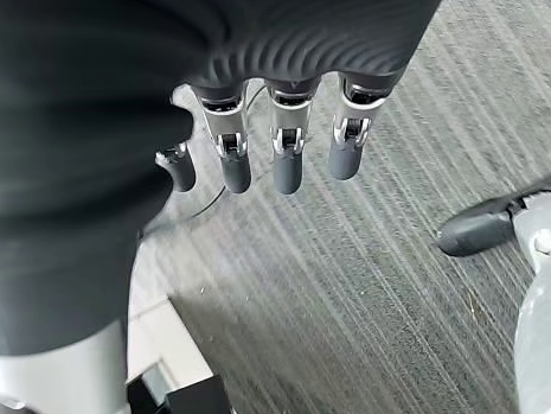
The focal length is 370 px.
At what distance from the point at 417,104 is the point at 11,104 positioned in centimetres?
63.3

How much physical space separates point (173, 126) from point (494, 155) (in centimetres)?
61.6

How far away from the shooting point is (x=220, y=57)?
0.275 feet

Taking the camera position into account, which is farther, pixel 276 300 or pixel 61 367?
pixel 276 300

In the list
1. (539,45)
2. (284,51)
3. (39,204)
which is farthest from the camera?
(539,45)

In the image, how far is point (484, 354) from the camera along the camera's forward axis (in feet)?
2.02

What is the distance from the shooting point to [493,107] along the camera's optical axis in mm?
565

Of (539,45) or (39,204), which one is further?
(539,45)

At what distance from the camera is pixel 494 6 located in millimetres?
551

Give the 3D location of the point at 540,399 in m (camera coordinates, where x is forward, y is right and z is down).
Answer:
(0.208, 0.150, 0.109)

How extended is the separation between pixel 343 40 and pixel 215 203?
72.7 centimetres

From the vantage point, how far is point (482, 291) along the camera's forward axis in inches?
23.75

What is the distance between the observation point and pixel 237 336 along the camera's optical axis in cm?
82.6

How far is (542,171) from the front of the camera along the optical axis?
55.2 cm

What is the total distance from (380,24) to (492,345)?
676 mm

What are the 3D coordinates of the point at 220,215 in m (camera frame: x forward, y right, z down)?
(0.792, -0.117, 0.019)

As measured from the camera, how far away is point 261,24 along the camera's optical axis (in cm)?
7.5

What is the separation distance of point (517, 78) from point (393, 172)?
208 millimetres

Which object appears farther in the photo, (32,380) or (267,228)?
(267,228)

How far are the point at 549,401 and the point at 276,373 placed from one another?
0.66 metres

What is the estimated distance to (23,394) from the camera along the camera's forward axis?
0.06 metres

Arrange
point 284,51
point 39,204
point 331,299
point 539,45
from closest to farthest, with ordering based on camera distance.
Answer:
point 39,204 < point 284,51 < point 539,45 < point 331,299

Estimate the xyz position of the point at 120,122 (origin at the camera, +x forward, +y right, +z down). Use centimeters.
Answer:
(5.4, -2.2, -1.2)
